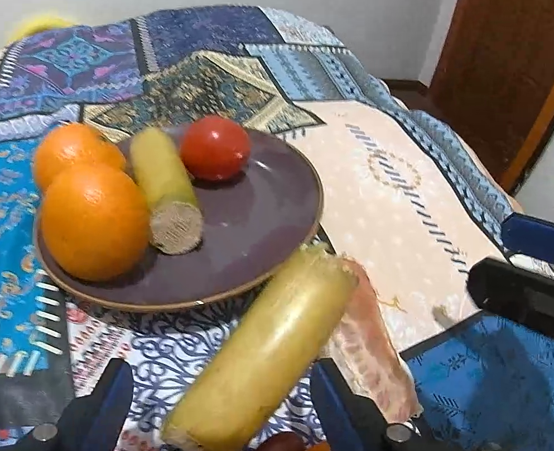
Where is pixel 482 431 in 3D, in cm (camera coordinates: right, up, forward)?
(13.0, -11.3, 15.1)

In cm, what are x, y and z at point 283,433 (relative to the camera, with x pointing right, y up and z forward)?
(0.5, -9.1, 13.2)

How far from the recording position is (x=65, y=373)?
0.448 ft

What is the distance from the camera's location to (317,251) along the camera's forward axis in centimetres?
15.6

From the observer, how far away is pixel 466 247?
0.839 ft

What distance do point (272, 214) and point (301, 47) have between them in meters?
0.364

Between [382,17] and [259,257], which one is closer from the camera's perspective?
[259,257]

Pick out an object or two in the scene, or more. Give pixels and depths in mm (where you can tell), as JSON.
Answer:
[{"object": "tomato", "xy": [215, 147], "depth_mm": 226}, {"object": "door", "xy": [517, 45]}, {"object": "purple plate", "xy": [266, 229], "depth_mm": 215}, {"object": "pink pomelo segment", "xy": [369, 352], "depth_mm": 157}]

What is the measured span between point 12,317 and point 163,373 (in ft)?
0.311

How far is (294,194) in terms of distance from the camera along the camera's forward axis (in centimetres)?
23.3

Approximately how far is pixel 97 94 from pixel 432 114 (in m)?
1.983

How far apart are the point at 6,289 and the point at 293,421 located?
0.178 metres

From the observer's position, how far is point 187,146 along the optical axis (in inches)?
8.98

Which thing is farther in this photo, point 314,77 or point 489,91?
point 489,91

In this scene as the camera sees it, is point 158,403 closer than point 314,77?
Yes

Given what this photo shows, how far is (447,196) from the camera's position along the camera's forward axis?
29.5 cm

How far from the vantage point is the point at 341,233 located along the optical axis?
23.7 cm

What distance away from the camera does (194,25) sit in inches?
17.98
